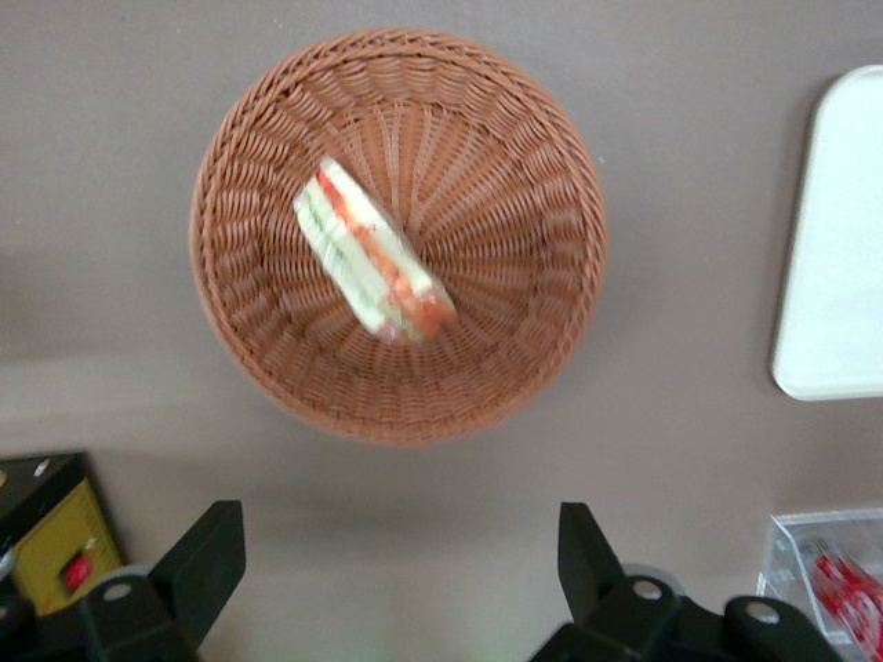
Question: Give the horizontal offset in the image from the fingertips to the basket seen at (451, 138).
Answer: Probably 0.018 m to the right.

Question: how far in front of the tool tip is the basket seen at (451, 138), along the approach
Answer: About 0.260 m along the axis.

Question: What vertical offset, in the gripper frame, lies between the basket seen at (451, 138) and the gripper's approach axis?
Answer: Jog 0.159 m up.

